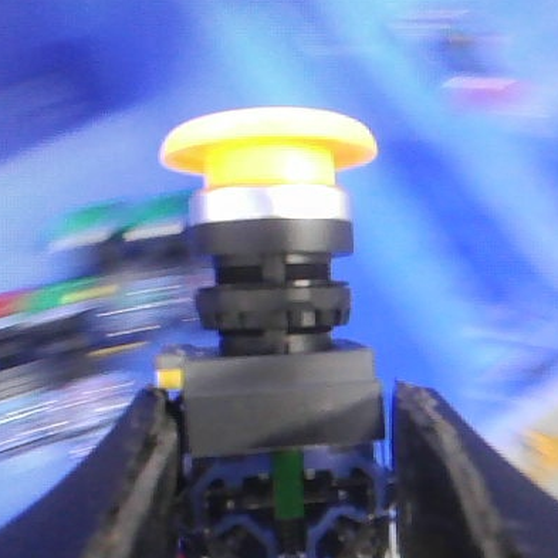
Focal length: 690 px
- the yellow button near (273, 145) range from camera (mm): 114
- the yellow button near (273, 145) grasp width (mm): 12
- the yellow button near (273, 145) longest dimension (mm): 37
